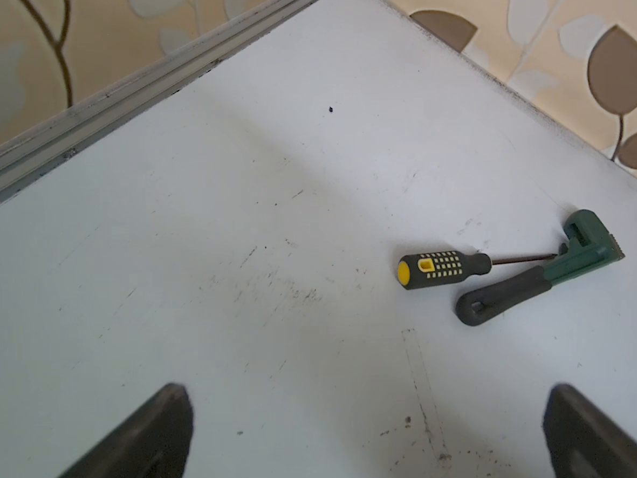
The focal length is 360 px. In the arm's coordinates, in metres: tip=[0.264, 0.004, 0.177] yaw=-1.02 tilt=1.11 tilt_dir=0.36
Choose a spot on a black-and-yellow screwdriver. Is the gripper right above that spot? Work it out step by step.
Black-and-yellow screwdriver: at (430, 269)
Going straight down, the gripper lands at: (269, 445)
Error right in the picture ≈ 0.106 m
Error up in the picture ≈ 0.112 m
Picture right, in the arm's axes = (cos(yaw), sin(yaw)) = (cos(-1.02), sin(-1.02)) = (0.523, -0.852)
Picture up, in the arm's axes = (-sin(yaw), cos(yaw)) = (0.852, 0.523)
Move = error right × picture right + error up × picture up = 0.106 × (0.523, -0.852) + 0.112 × (0.852, 0.523) = (0.151, -0.032) m
New position = tip + move = (0.264, 0.004) + (0.151, -0.032) = (0.415, -0.028) m
Distance to move = √(0.151² + (-0.032)²) = 0.154 m
Lined up (within 0.02 m)? 0.154 ≥ 0.02, so no
